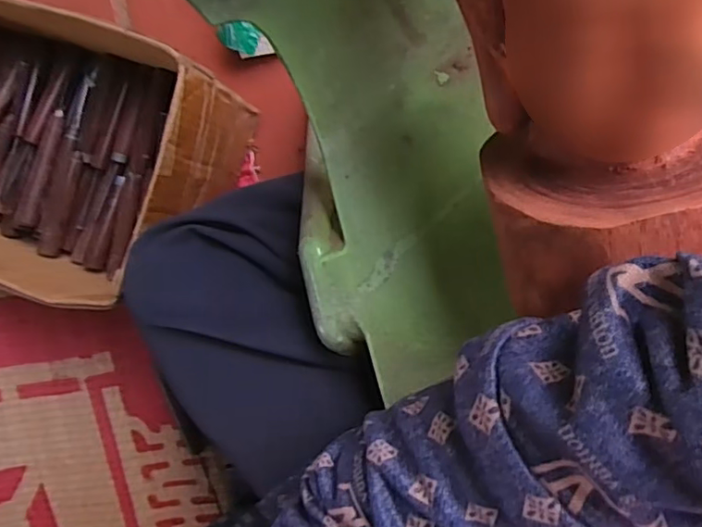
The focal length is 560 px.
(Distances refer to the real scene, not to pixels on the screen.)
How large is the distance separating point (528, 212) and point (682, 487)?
4.36 inches

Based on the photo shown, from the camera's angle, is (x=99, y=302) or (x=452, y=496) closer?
(x=452, y=496)

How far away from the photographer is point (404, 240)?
34.3cm

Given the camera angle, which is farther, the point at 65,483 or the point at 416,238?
the point at 65,483

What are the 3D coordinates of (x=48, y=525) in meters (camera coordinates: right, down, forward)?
(-0.344, 0.300, 0.692)

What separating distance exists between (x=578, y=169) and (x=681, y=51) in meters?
0.069

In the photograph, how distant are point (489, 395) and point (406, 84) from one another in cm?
24.0

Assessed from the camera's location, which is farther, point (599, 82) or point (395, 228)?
point (395, 228)

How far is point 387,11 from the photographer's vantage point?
334mm

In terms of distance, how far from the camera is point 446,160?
0.346 meters

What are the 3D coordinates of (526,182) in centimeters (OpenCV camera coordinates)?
(7.6, -3.5, 23.2)

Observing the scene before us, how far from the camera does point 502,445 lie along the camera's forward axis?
167mm

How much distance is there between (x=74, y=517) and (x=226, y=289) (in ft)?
1.492

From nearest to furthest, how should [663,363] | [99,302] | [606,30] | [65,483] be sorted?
[663,363], [606,30], [99,302], [65,483]

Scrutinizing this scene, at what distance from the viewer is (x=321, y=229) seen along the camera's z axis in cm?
36.6

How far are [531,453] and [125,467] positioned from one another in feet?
2.004

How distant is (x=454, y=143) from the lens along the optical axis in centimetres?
34.6

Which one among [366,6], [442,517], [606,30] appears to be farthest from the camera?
[366,6]

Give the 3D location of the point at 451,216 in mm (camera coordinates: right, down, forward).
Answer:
(64, -30, 340)

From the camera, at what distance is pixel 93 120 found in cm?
60.6

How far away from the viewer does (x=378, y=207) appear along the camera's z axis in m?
0.349

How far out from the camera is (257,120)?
620mm

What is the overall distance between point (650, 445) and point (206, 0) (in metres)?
0.250
